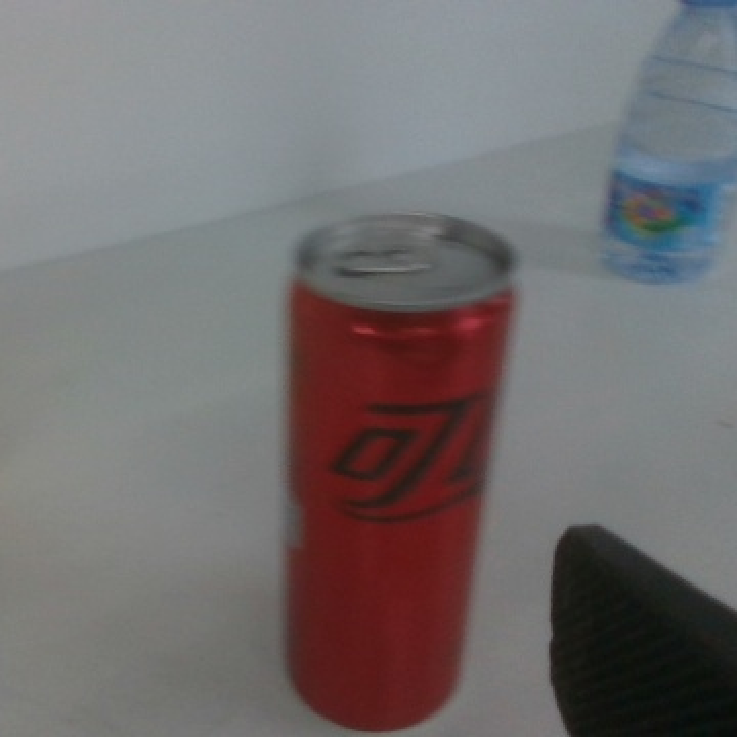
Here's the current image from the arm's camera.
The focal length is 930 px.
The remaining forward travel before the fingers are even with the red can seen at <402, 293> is 0.104 metres.
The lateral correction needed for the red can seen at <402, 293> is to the right.
